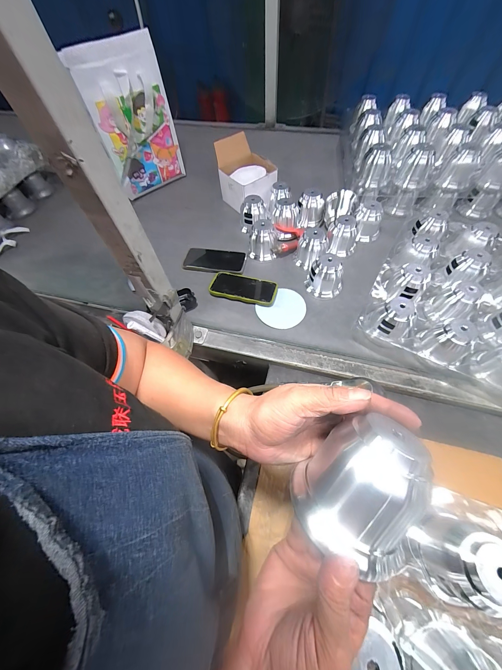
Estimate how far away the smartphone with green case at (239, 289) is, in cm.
62.4
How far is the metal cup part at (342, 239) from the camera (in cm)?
67.0
